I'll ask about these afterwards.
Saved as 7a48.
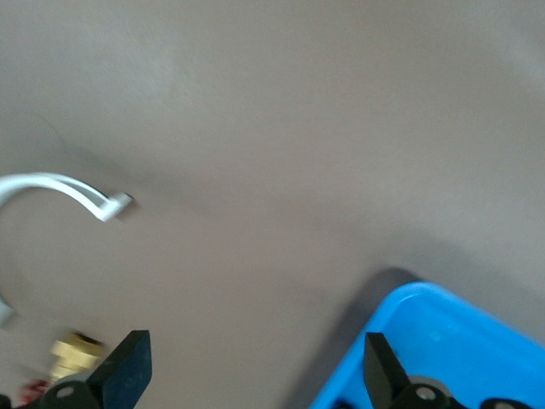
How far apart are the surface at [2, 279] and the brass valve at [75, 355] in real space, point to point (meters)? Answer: 0.107m
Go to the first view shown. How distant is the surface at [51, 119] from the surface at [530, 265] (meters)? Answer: 0.487m
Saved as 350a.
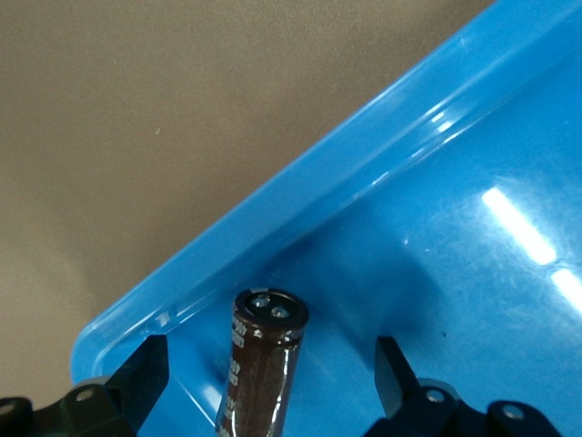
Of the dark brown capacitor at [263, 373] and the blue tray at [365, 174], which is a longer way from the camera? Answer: the dark brown capacitor
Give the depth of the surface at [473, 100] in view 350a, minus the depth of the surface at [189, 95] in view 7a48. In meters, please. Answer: -0.235m
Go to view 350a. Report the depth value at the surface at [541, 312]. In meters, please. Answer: 0.127m
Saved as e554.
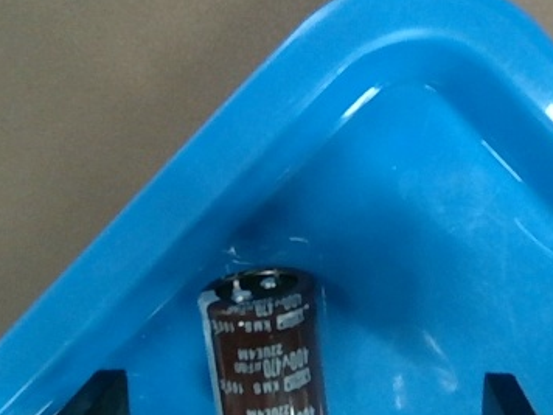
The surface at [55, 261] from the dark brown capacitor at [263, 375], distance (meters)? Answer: 0.074m
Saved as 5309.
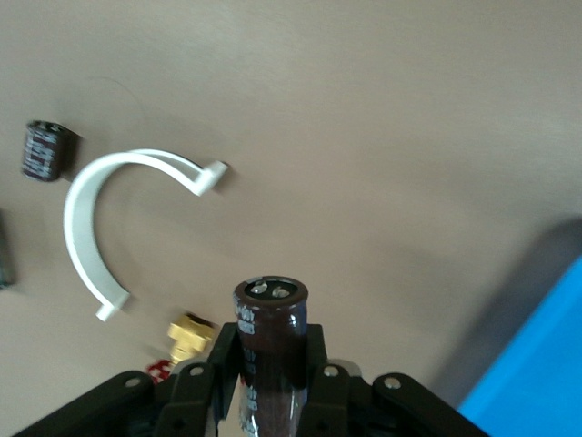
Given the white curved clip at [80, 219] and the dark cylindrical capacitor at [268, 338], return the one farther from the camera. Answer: the white curved clip
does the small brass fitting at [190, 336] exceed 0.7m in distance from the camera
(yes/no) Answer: no
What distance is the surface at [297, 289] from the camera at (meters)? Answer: 0.143m
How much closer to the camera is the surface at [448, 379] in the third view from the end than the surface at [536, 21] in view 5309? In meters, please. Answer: 0.074m
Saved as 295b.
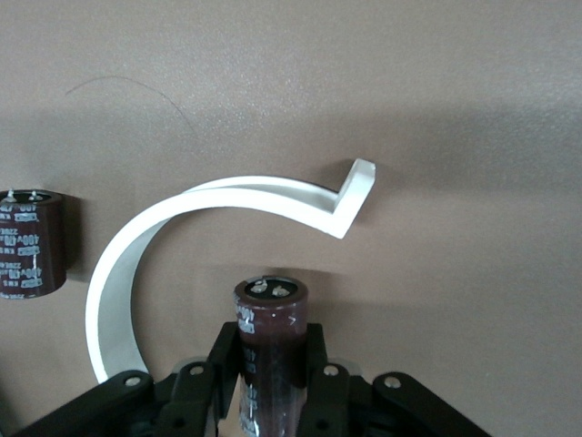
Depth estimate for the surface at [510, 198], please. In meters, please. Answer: 0.139m
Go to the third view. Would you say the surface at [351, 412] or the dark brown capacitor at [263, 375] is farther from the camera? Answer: the surface at [351, 412]
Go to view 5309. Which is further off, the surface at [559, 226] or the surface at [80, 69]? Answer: the surface at [80, 69]
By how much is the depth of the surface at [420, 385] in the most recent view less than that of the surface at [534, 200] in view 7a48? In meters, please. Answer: 0.239m
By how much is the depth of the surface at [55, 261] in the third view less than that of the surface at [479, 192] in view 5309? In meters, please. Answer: 0.069m
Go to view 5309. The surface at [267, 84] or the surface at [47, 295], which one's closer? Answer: the surface at [267, 84]
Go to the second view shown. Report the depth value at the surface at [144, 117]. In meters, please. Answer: 0.147m
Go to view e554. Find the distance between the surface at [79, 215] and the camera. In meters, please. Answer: 0.179m
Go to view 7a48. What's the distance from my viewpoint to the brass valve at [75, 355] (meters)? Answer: 0.350m
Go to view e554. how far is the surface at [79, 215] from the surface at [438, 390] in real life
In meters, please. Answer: 0.116m
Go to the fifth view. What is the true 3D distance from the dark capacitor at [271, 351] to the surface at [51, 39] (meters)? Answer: 0.164m
